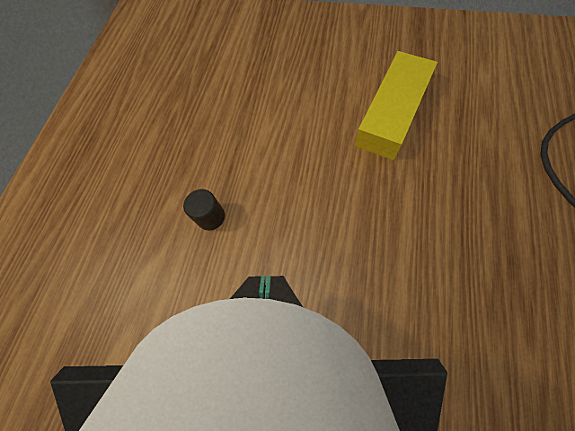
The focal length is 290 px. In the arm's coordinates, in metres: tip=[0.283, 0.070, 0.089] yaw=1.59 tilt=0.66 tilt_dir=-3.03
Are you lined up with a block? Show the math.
Block: at (394, 105)
Spot straight below the gripper: (276, 293)
Offset right in the picture ≈ 0.092 m
Offset up in the picture ≈ 0.132 m
Picture right, in the arm's axes = (cos(yaw), sin(yaw)) = (cos(1.59), sin(1.59)) = (-0.019, 1.000)
Picture up, in the arm's axes = (-sin(yaw), cos(yaw)) = (-1.000, -0.019)
Move = offset right × picture right + offset up × picture up = 0.092 × (-0.019, 1.000) + 0.132 × (-1.000, -0.019) = (-0.134, 0.089) m
Target = tip + move = (0.283, 0.070) + (-0.134, 0.089) = (0.149, 0.159) m
Length of the move = √((-0.134)² + 0.089²) = 0.161 m
Lined up (within 0.02 m)? 0.161 ≥ 0.02, so no
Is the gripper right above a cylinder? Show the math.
Cylinder: at (204, 209)
Spot straight below the gripper: (276, 293)
Offset right in the picture ≈ -0.045 m
Offset up in the picture ≈ 0.052 m
Picture right, in the arm's axes = (cos(yaw), sin(yaw)) = (cos(1.59), sin(1.59)) = (-0.019, 1.000)
Picture up, in the arm's axes = (-sin(yaw), cos(yaw)) = (-1.000, -0.019)
Move = offset right × picture right + offset up × picture up = -0.045 × (-0.019, 1.000) + 0.052 × (-1.000, -0.019) = (-0.051, -0.046) m
Target = tip + move = (0.283, 0.070) + (-0.051, -0.046) = (0.232, 0.024) m
Length of the move = √((-0.051)² + (-0.046)²) = 0.069 m
Lined up (within 0.02 m)? 0.069 ≥ 0.02, so no
